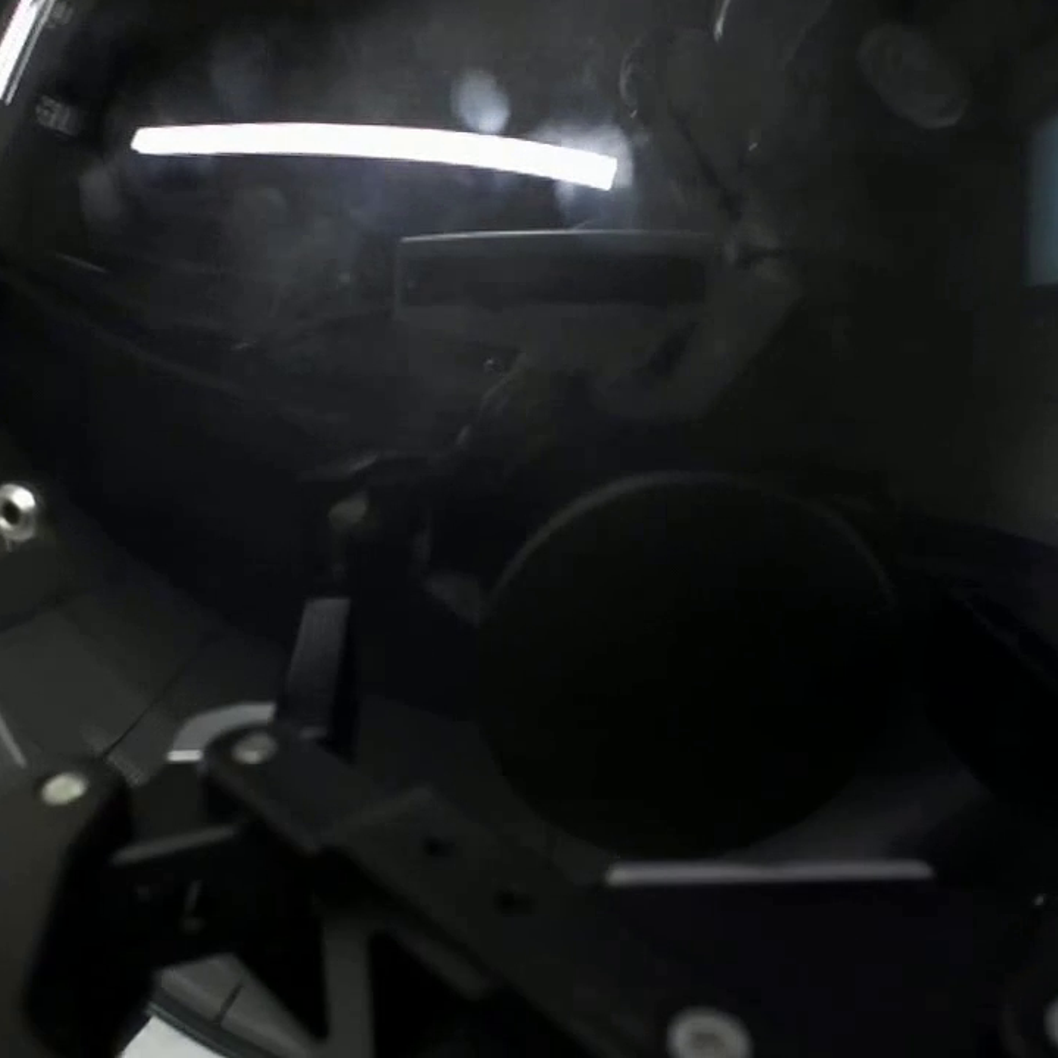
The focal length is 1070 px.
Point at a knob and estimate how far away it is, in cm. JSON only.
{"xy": [688, 660], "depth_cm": 14.7}
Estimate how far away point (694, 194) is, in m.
0.23
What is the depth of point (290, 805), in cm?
10.2
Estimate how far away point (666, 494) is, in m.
0.14
